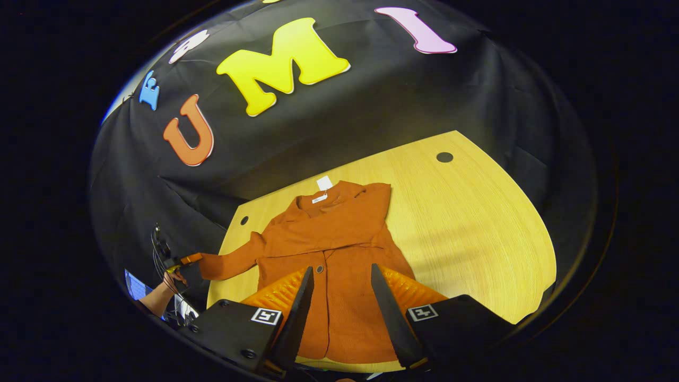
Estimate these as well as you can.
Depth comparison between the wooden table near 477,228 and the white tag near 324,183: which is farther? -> white tag
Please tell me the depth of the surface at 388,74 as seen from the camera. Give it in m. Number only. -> 0.365
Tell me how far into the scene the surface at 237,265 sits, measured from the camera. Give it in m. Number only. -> 0.492
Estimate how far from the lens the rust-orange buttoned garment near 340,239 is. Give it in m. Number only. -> 0.397
